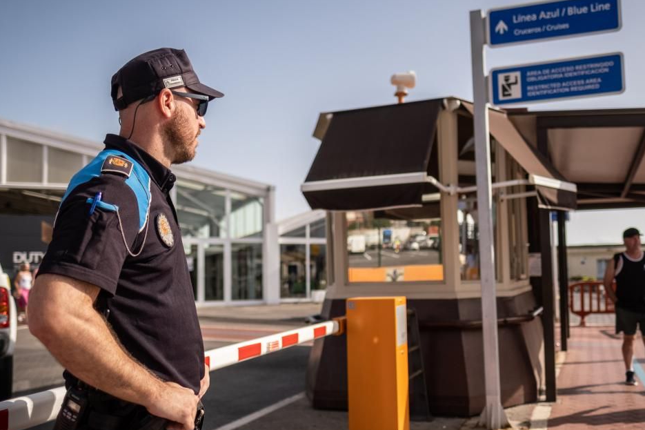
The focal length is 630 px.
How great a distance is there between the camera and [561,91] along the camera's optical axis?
224 inches

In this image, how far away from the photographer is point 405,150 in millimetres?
6108

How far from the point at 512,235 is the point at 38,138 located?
18040 mm

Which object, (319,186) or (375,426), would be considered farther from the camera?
(319,186)

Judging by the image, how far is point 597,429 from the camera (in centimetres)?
536

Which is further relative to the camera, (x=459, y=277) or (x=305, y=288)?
(x=305, y=288)

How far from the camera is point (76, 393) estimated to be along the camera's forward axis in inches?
65.0

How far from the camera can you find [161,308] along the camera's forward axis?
1.69 m

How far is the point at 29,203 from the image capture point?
29648mm

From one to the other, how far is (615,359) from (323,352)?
5123 millimetres

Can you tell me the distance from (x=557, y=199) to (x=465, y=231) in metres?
1.09

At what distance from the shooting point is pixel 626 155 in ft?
28.2

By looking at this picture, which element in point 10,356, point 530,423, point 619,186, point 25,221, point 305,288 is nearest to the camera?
point 530,423

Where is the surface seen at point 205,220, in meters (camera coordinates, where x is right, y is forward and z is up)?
(-4.56, 25.12, -0.22)

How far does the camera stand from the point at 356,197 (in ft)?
19.9

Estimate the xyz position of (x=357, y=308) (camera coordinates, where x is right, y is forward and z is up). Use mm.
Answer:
(276, 4909, -732)

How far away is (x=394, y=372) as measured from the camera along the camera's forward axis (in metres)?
4.69

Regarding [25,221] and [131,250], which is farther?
[25,221]

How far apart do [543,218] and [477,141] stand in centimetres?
160

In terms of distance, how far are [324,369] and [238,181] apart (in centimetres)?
1912

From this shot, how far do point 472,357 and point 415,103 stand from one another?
2649mm

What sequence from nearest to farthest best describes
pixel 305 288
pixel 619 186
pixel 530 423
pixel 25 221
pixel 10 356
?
pixel 530 423
pixel 10 356
pixel 619 186
pixel 25 221
pixel 305 288

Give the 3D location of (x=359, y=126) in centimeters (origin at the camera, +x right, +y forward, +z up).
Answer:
(39, 671, 93)
